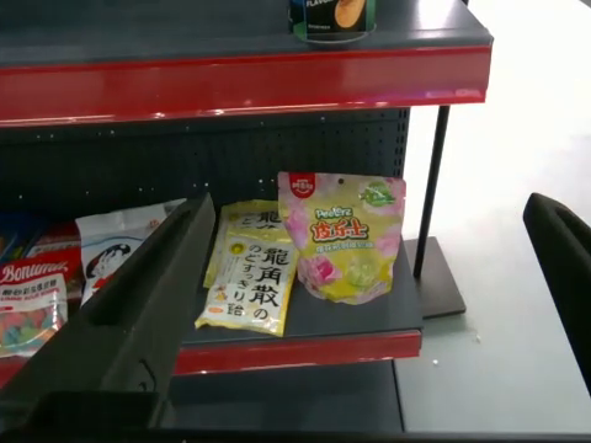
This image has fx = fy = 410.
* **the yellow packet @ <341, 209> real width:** 6.0 inches
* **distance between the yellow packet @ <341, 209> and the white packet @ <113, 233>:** 15.9 inches
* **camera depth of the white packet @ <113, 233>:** 26.7 inches
